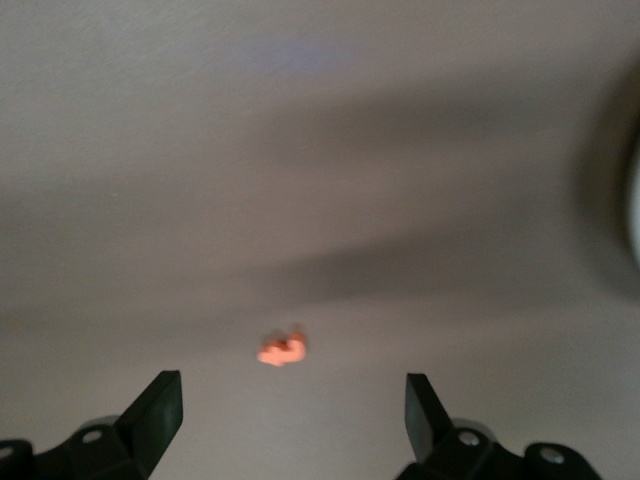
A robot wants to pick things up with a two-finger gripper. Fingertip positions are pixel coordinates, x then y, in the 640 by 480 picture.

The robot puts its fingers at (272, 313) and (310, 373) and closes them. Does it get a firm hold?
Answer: Yes

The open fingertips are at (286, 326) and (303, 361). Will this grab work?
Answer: Yes

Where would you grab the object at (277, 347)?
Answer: [[272, 327], [293, 367]]

